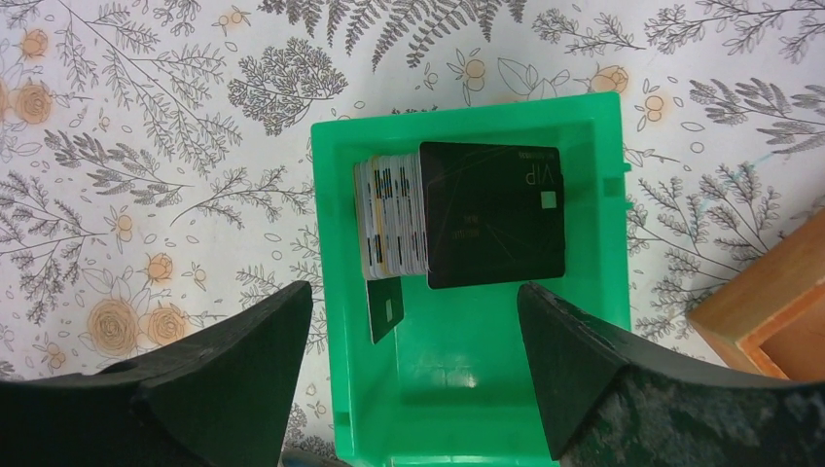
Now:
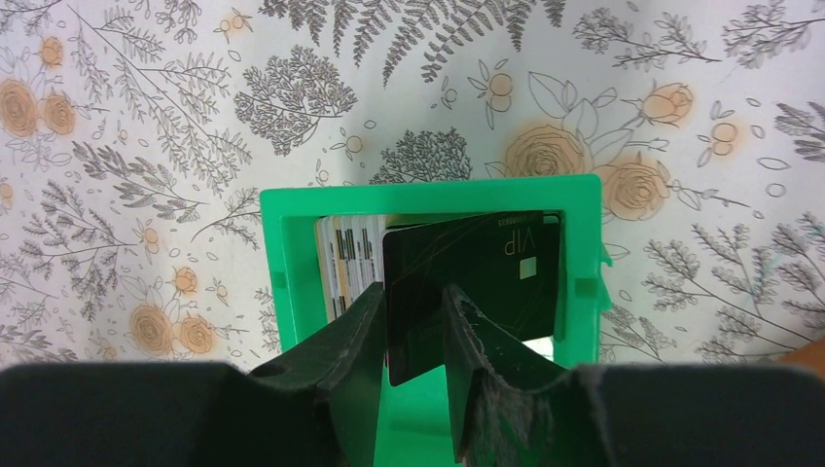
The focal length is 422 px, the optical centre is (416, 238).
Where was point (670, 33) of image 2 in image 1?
[606, 28]
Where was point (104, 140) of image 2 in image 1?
[82, 128]
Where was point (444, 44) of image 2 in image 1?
[426, 36]
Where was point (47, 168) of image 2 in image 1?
[9, 159]
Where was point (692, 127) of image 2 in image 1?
[630, 100]
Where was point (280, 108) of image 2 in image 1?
[274, 92]
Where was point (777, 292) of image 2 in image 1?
[709, 232]
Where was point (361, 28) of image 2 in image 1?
[353, 23]
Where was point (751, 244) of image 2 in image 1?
[684, 193]
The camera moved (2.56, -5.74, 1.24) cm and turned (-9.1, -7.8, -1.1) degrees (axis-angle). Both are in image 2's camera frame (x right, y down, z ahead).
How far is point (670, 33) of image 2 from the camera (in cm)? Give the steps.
In image 1: (606, 28)
Lens distortion: small
Without the rotation = (606, 28) rotated by (9.1, 7.8, 1.1) degrees = (711, -81)
Shift in y = -81 - 33 = -114 px
Pixels from centre = -81 - 238 = -319 px
Depth = (focal length · move down - pixels from centre · move ahead) / shift = (422 · (-5.74) - (-319) · 1.24) / (-114) = (-2422.28 - (-395.56)) / (-114) = -2026.72 / (-114) = 17.8 cm
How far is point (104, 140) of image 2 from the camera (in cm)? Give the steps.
In image 1: (82, 128)
Lens distortion: small
Without the rotation = (82, 128) rotated by (9.1, 7.8, 1.1) degrees = (155, 61)
Shift in y = 61 - 140 = -79 px
Pixels from centre = 61 - 238 = -177 px
Depth = (focal length · move down - pixels from centre · move ahead) / shift = (422 · (-5.74) - (-177) · 1.24) / (-79) = (-2422.28 - (-219.48)) / (-79) = -2202.8 / (-79) = 27.9 cm
